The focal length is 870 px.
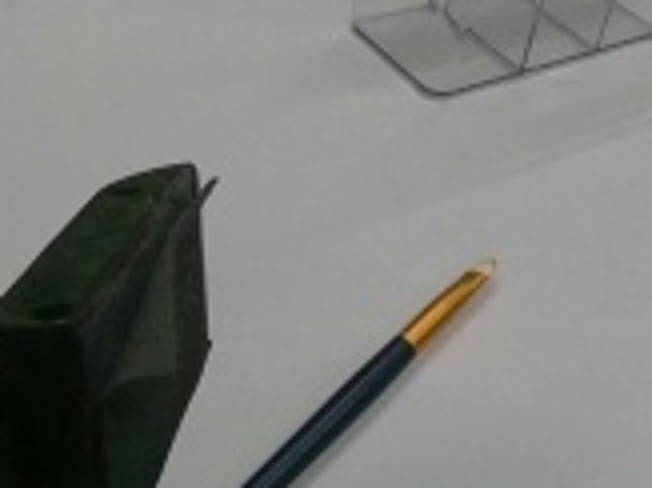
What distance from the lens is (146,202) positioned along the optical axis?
9.0cm

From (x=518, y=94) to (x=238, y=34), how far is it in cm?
10.9

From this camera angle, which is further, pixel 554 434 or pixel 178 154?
pixel 178 154

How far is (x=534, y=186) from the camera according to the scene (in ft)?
0.932

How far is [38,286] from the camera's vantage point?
2.96 inches

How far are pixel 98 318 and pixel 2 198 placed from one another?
198 millimetres

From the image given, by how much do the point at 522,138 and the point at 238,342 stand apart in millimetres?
135

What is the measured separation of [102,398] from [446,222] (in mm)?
201

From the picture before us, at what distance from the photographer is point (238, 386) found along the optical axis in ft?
0.707

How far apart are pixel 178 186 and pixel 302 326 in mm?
139

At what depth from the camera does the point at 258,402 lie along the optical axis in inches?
8.38

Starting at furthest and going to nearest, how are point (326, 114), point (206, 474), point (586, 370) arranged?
1. point (326, 114)
2. point (586, 370)
3. point (206, 474)

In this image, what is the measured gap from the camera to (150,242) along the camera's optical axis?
0.084 metres

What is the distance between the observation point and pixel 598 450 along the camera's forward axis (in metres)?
0.212

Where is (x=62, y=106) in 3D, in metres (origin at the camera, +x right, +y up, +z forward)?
(-0.086, 0.046, 0.288)

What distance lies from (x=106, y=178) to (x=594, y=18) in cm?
19.6

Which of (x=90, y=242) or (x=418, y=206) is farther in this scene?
(x=418, y=206)

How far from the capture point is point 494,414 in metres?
0.217

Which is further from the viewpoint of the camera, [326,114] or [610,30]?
[610,30]

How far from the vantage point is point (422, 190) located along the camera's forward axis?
0.904ft

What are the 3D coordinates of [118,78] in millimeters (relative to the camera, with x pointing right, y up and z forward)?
(-72, 58, 302)

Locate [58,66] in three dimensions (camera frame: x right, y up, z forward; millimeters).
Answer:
(-93, 62, 304)

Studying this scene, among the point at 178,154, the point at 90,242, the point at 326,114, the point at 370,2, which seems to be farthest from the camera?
the point at 370,2
